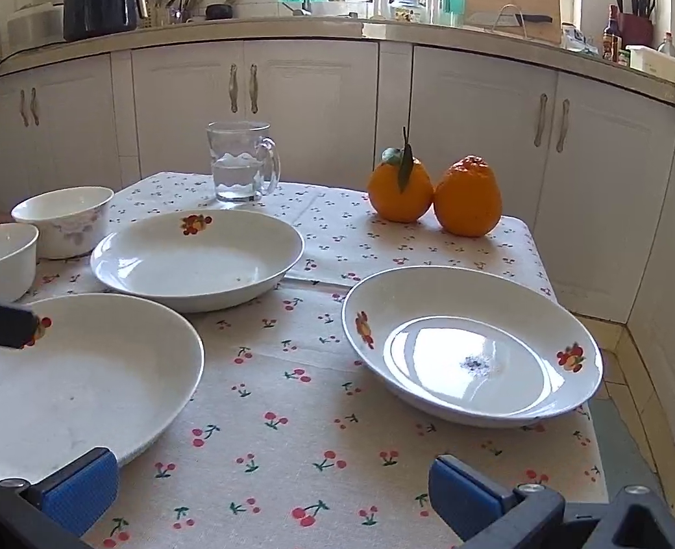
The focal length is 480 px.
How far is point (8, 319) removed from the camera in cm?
16.9

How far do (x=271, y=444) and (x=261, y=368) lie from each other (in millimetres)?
68

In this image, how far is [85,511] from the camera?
0.300ft

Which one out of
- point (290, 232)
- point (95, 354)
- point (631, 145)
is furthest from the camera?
point (631, 145)

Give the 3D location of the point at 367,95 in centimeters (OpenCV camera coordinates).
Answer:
(8.8, -47.5, 121.9)

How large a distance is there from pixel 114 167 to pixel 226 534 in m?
1.524

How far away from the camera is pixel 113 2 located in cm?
126.4

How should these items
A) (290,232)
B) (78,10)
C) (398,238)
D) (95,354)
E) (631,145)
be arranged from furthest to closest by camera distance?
(78,10) > (631,145) > (398,238) > (290,232) > (95,354)

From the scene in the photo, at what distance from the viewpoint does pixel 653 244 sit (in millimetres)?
1174

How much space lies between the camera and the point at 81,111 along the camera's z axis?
1389 millimetres

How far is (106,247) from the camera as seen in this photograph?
1.286 ft

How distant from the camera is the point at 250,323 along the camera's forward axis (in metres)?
0.350

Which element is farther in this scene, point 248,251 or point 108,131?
point 108,131

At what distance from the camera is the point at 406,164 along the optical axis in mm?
529

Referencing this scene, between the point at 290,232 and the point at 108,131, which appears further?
the point at 108,131

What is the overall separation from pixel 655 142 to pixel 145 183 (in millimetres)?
1229

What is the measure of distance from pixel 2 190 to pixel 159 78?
89.7 centimetres

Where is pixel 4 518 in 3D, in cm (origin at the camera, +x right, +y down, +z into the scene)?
(-5.4, 3.9, 5.8)

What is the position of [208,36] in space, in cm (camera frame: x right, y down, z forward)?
(-33.0, -67.2, 119.4)

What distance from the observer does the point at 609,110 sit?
1070 mm

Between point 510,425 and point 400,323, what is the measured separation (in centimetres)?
13.6

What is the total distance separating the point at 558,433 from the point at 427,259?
24.9cm

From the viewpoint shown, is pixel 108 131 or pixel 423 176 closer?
pixel 423 176
